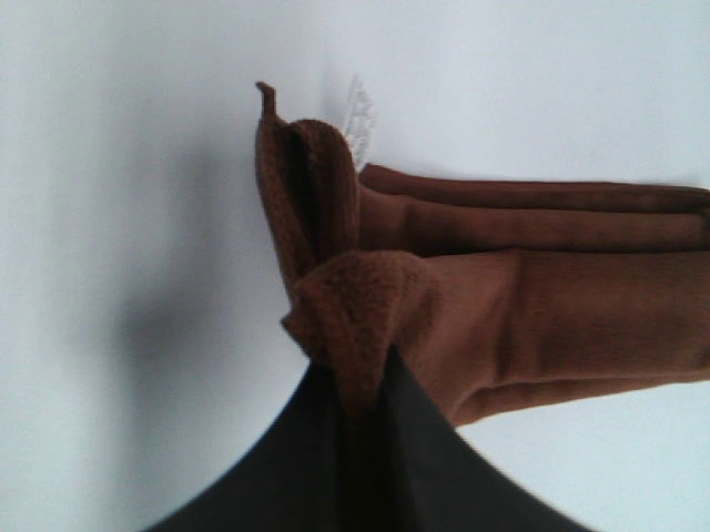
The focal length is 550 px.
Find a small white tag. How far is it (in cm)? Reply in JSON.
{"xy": [361, 111], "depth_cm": 24.2}
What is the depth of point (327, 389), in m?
0.096
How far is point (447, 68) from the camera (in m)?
0.255
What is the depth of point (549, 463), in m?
0.282
